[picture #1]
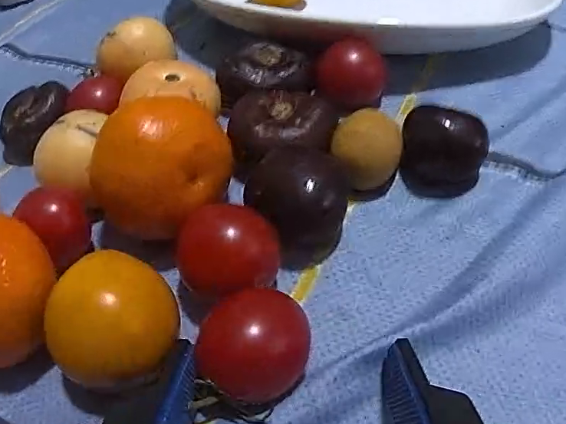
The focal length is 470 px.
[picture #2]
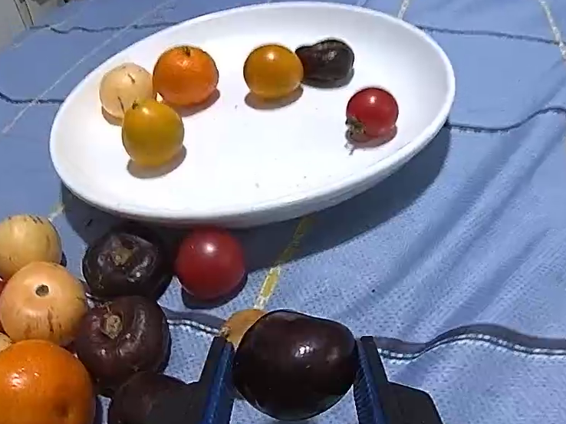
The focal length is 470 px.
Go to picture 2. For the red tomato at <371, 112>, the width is 29 mm.
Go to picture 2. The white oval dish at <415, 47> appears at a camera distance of 302 mm.
